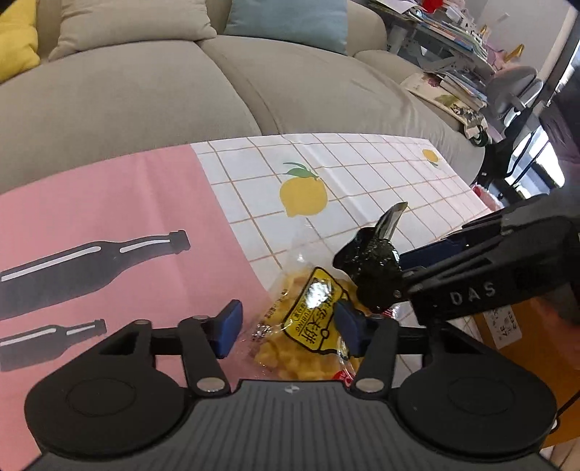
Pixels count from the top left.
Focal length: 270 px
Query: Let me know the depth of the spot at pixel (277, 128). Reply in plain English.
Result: Roughly 37.4 cm.
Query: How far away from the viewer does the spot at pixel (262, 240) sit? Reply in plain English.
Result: It's about 21.8 cm away.
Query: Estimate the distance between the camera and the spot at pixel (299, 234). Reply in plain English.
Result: It's about 23.4 cm away.
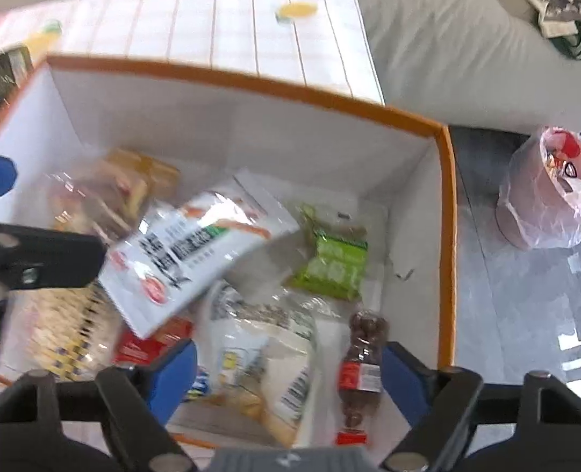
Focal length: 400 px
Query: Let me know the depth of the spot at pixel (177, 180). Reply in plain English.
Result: Roughly 32.3 cm.
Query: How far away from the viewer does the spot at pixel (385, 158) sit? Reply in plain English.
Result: It's about 28.9 cm away.
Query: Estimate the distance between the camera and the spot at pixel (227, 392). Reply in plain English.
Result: It's about 22.1 cm away.
